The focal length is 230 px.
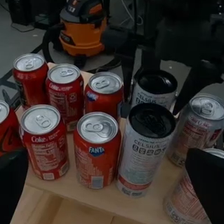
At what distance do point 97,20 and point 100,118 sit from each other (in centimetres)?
195.7

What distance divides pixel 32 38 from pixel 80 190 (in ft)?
8.361

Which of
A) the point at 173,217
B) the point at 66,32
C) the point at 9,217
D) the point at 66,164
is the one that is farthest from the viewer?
the point at 66,32

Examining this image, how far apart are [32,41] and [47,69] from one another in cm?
237.9

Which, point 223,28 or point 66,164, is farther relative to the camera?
point 66,164

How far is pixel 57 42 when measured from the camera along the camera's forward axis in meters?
2.273

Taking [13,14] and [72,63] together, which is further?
[13,14]

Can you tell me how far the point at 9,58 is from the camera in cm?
226.2

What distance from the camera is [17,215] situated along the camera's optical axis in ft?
1.495

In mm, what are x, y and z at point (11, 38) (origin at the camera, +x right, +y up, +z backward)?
(-1158, 850, -2535)

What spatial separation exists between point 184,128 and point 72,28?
1927 millimetres

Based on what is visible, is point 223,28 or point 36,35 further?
point 36,35

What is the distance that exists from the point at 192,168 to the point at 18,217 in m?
0.462

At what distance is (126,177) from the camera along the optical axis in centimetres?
32.4

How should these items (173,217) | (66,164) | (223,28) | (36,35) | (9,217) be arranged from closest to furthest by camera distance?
(9,217) → (223,28) → (173,217) → (66,164) → (36,35)

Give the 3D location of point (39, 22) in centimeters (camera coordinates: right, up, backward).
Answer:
(-87.9, 107.9, -270.5)

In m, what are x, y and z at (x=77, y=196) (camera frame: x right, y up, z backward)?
(-0.055, -0.135, -0.352)

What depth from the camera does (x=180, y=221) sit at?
32.3 cm

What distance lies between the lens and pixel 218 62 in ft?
0.935

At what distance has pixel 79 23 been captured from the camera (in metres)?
2.017

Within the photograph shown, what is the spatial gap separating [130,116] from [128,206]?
0.526ft

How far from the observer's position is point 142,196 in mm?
360

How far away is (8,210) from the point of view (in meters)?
0.081
